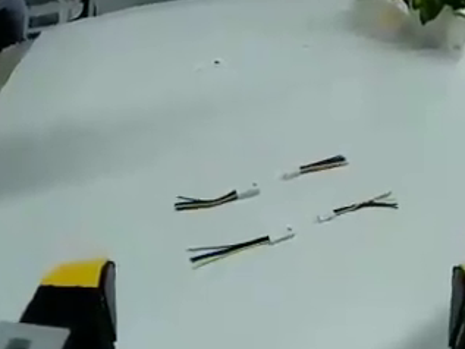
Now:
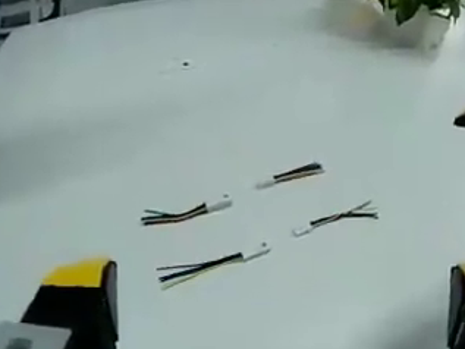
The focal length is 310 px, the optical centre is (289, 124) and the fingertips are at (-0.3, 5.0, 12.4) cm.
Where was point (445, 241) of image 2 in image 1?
[461, 229]
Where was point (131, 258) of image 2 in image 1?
[162, 241]
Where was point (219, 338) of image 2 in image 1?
[244, 315]
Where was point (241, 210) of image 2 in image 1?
[268, 198]
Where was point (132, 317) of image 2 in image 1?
[164, 296]
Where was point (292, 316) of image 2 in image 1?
[314, 296]
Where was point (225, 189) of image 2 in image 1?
[254, 178]
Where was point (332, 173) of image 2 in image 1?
[355, 165]
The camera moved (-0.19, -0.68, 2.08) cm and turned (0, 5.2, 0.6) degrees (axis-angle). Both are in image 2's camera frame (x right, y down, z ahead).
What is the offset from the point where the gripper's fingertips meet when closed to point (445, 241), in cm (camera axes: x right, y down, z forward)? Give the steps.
In image 1: (461, 229)
Lens distortion: too large to triangulate
Estimated depth ≈ 28.7 cm
Right of the camera ≈ 16.8 cm
Down from the camera ≈ 12.6 cm
From the fingertips = (right, down, depth) - fingertips = (16.8, 12.6, 28.7) - (-0.3, 5.0, 12.4) = (17.1, 7.6, 16.3) cm
Between the fingers? no
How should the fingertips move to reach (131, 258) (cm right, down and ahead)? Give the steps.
In image 1: (162, 241)
Lens distortion: too large to triangulate
Estimated depth ≈ 23.6 cm
Right of the camera ≈ -14.3 cm
Down from the camera ≈ 12.2 cm
From the fingertips = (right, down, depth) - fingertips = (-14.3, 12.2, 23.6) - (-0.3, 5.0, 12.4) = (-14.0, 7.2, 11.2) cm
Between the fingers? no
